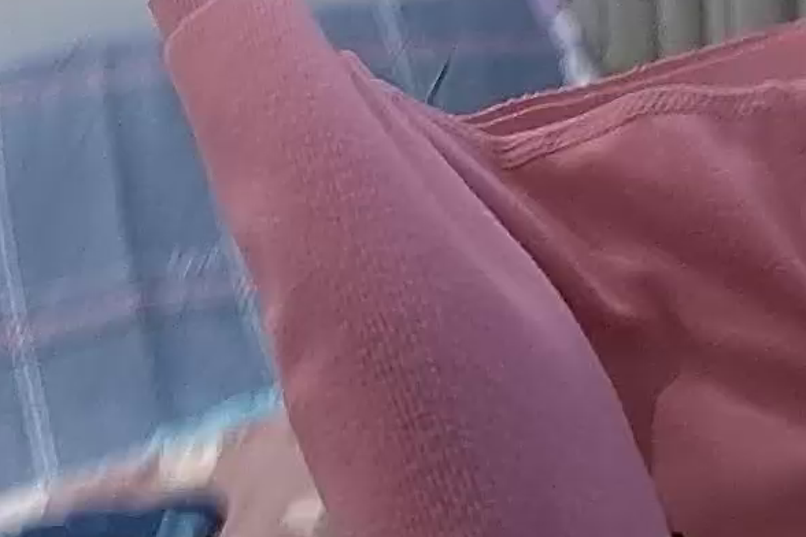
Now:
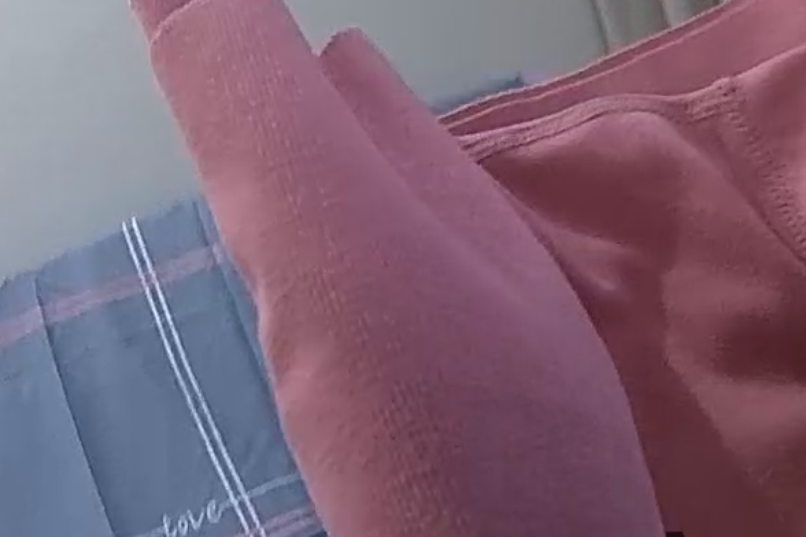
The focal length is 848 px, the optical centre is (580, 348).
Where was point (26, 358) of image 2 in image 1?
[83, 111]
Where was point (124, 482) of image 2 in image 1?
[145, 221]
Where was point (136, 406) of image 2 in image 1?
[168, 164]
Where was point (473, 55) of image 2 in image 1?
out of view
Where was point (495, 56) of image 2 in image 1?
out of view
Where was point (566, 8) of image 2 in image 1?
out of view
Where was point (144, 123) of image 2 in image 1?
out of view
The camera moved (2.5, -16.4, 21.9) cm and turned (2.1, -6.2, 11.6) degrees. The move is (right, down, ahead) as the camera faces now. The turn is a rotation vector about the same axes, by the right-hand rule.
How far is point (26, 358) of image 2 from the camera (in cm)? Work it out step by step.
In image 1: (83, 111)
Lens distortion: too large to triangulate
Depth by eye ≈ 80.4 cm
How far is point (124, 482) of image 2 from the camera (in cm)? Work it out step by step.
In image 1: (145, 221)
Lens distortion: too large to triangulate
Depth by eye ≈ 79.5 cm
